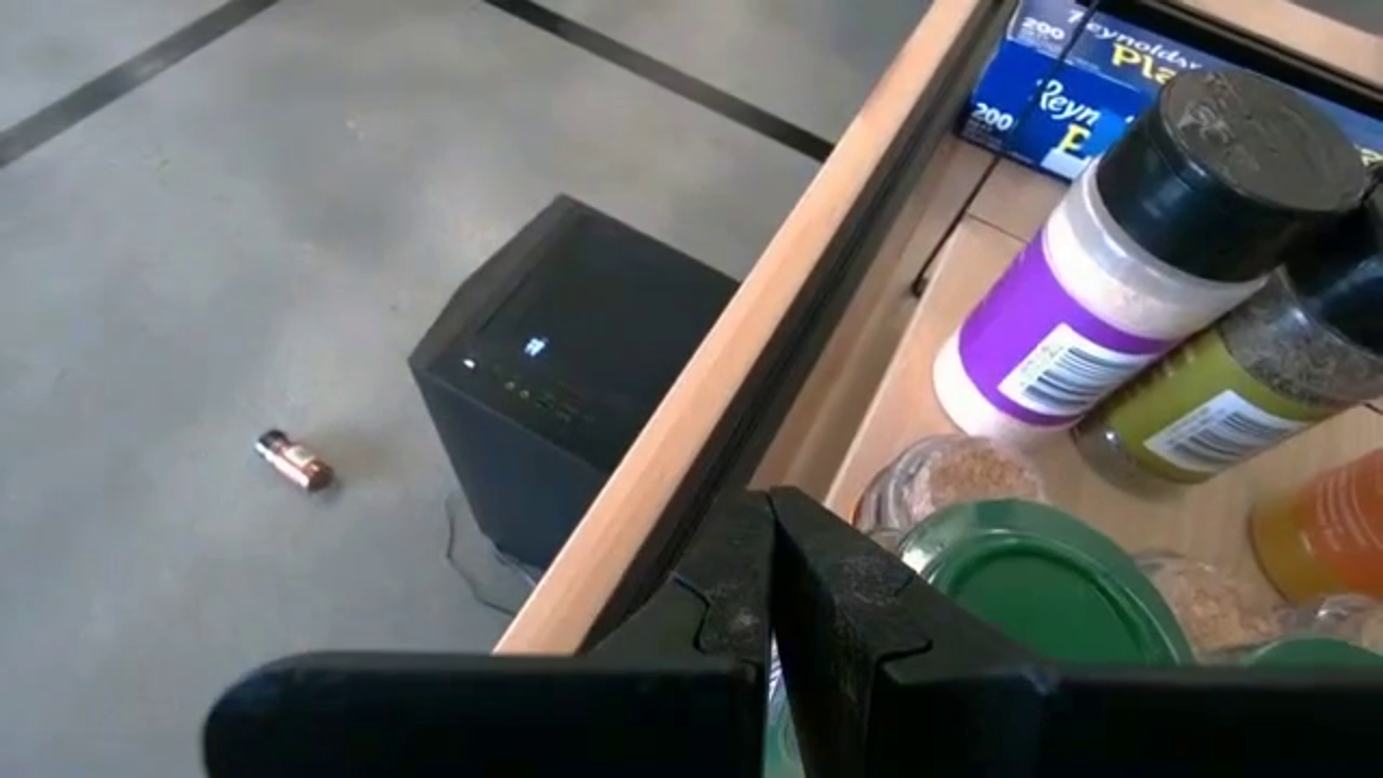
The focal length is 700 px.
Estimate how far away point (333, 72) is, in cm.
132.2
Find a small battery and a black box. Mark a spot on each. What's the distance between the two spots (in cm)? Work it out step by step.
Small battery: at (292, 459), depth ≈ 92.7 cm
Black box: at (567, 355), depth ≈ 54.5 cm
Offset in the image plane ≈ 45.2 cm
Depth offset = 92.7 − 54.5 = 38.2 cm
Distance = √(offset in the image plane² + depth offset²) = √(45.2² + 38.2²) = 59.2 cm
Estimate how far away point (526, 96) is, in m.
1.363
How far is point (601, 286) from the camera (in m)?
0.580
